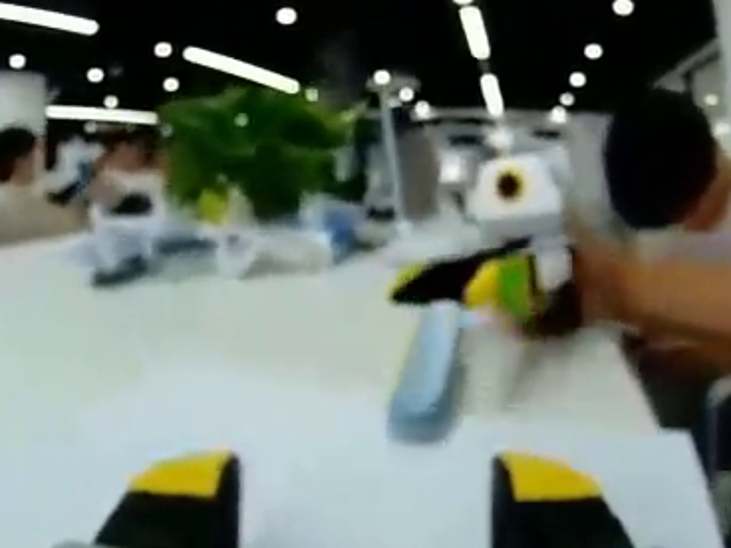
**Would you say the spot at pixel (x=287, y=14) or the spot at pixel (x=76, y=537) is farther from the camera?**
The spot at pixel (x=287, y=14)

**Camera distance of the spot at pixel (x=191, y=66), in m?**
4.73m

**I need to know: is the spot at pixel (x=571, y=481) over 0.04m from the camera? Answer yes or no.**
Yes

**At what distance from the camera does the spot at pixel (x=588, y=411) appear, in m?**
0.20m

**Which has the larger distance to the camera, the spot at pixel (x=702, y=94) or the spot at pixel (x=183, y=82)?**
The spot at pixel (x=183, y=82)

